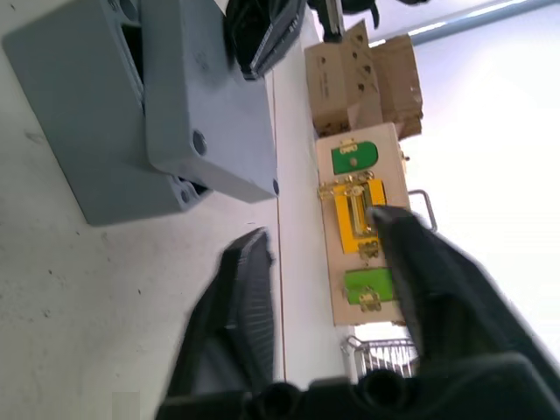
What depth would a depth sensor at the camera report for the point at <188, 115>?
Around 9.9 cm
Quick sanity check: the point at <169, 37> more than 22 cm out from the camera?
No
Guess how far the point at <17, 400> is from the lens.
Around 8.8 cm
